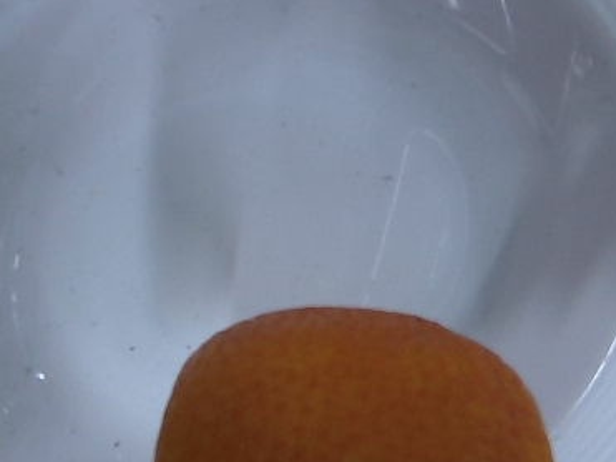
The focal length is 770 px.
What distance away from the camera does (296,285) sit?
0.625ft

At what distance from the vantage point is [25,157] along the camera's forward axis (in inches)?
5.99

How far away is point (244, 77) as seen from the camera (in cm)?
16.0

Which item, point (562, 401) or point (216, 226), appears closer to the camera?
point (216, 226)

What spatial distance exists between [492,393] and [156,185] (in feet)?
0.276

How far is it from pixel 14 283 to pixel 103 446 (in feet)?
0.165

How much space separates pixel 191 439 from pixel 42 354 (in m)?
0.068

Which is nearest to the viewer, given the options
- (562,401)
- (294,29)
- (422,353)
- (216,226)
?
(422,353)

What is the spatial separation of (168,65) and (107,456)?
0.327 ft

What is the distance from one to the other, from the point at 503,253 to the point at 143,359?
0.309 feet

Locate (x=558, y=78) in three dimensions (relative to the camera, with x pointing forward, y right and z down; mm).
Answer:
(168, 54, -33)

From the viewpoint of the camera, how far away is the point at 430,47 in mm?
165

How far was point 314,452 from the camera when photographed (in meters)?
0.115

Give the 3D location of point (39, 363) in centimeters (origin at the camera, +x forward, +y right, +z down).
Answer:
(17.5, -6.2, 3.1)

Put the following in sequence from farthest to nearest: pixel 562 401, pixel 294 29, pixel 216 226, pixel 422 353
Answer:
pixel 562 401 → pixel 216 226 → pixel 294 29 → pixel 422 353

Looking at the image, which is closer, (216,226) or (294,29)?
(294,29)

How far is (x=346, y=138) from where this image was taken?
0.575ft

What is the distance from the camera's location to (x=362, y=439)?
0.116 metres

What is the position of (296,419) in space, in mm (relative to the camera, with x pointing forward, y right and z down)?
(118, -2, 29)

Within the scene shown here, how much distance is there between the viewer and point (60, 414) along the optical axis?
0.182 meters

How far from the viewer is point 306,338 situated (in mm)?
129
